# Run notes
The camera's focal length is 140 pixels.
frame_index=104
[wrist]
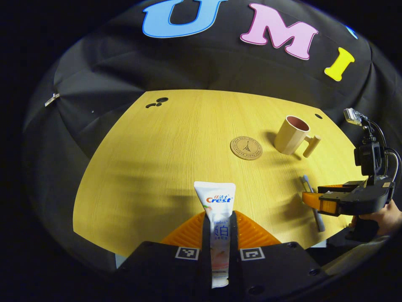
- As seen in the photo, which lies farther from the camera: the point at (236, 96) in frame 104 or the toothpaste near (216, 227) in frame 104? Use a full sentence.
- Of the point at (236, 96) in frame 104 and the toothpaste near (216, 227) in frame 104, the one sitting further away is the point at (236, 96) in frame 104.
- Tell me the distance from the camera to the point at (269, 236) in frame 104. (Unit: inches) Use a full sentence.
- Along the camera's viewing axis, the point at (269, 236) in frame 104 is 2.9 in out.
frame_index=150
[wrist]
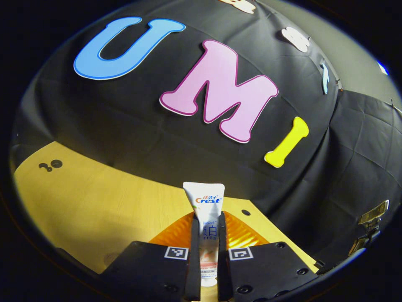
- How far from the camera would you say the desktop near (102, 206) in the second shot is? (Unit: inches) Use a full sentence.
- The picture puts the desktop near (102, 206) in the second shot at a depth of 10.8 in.
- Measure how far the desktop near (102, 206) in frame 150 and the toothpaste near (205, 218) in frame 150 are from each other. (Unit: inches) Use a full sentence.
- Taking depth into account, the desktop near (102, 206) in frame 150 and the toothpaste near (205, 218) in frame 150 are 13.5 in apart.
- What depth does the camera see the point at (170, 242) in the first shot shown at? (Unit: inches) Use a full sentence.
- The scene depth at the point at (170, 242) in the first shot shown is 3.0 in.
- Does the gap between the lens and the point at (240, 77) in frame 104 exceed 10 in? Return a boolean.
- True
